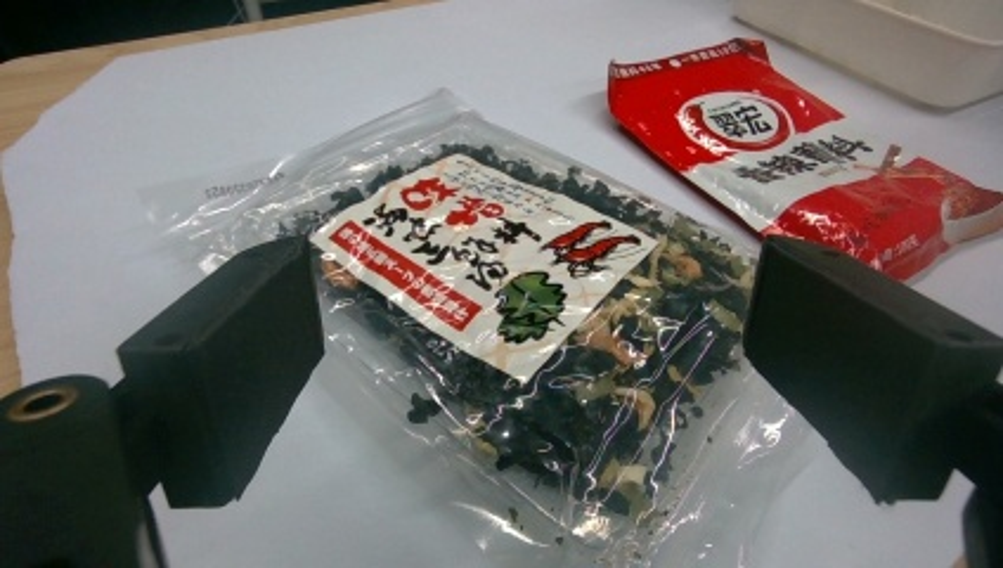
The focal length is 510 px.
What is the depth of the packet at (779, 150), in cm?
30.3
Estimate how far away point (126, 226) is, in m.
0.242
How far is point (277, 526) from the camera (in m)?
0.155
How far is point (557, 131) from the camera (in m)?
0.327
